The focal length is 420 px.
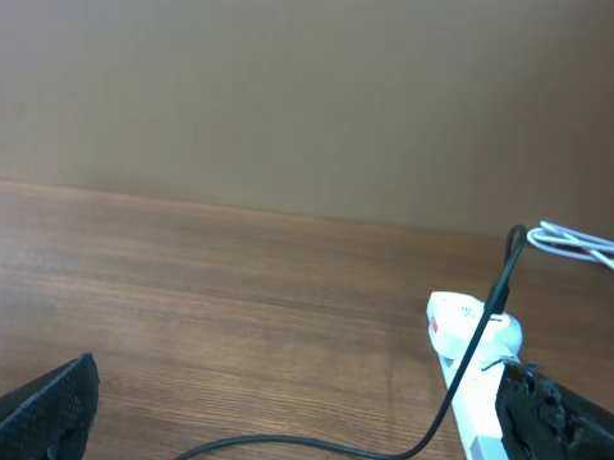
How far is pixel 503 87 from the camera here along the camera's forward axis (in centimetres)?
54.8

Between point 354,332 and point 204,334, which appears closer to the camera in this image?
point 204,334

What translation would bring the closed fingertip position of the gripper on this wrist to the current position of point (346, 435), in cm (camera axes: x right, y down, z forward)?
(3.0, 11.2, 20.1)

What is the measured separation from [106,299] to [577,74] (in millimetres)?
623

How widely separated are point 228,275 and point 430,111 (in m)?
0.348

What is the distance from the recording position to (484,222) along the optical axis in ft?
2.079

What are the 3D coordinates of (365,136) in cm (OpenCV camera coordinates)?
(8.2, -13.3, 58.6)

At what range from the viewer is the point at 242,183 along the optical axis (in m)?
0.628

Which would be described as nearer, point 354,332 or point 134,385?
point 134,385

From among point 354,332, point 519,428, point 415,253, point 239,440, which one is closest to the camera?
point 519,428

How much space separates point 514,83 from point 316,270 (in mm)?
358

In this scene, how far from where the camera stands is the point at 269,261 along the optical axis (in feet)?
1.655

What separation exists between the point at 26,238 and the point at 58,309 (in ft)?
0.551

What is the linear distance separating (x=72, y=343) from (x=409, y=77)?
49.3 cm

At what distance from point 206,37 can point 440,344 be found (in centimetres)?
46.8

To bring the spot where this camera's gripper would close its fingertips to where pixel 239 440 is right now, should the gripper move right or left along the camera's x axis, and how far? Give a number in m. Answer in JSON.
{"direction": "left", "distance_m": 0.044}

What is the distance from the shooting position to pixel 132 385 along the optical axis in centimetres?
31.4

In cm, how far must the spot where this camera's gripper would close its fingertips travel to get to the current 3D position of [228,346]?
28.5

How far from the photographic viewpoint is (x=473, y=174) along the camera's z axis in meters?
0.602

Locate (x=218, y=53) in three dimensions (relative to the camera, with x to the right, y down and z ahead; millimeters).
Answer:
(-119, -237, 550)

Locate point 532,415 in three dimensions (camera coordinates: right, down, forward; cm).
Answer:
(4.5, 3.7, 8.2)

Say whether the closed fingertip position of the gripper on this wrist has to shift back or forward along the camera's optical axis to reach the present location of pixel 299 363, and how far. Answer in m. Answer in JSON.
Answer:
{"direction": "forward", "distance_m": 0.260}

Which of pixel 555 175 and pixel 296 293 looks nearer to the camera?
pixel 296 293

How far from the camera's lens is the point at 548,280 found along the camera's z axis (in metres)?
0.525

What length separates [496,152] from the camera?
1.921 feet

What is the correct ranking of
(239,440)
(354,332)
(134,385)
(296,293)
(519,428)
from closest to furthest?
(519,428) < (239,440) < (134,385) < (354,332) < (296,293)

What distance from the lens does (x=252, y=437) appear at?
0.285 m
